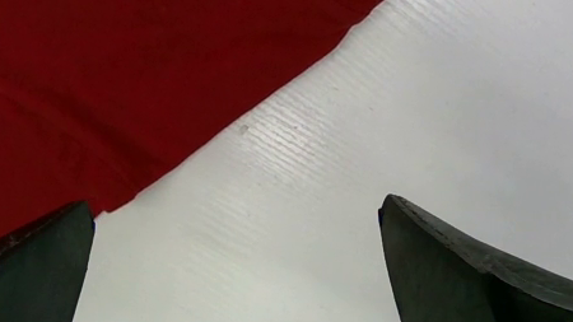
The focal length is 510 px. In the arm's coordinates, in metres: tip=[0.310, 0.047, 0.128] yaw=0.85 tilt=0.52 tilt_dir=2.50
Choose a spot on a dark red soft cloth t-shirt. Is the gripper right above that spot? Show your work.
Dark red soft cloth t-shirt: pixel (70, 5)
Where the gripper would land: (251, 112)
Offset right in the picture: about -0.080 m
Offset up in the picture: about 0.051 m
Picture right, in the arm's axes = (cos(yaw), sin(yaw)) = (cos(0.85), sin(0.85)) = (0.660, 0.751)
Picture up, in the arm's axes = (-sin(yaw), cos(yaw)) = (-0.751, 0.660)
Move = offset right * picture right + offset up * picture up = -0.080 * (0.660, 0.751) + 0.051 * (-0.751, 0.660) = (-0.091, -0.026) m
Goal = tip + move = (0.310, 0.047) + (-0.091, -0.026) = (0.219, 0.021) m
Distance to move = sqrt((-0.091)^2 + (-0.026)^2) = 0.095 m
Lined up (within 0.02 m)? 0.095 >= 0.02, so no
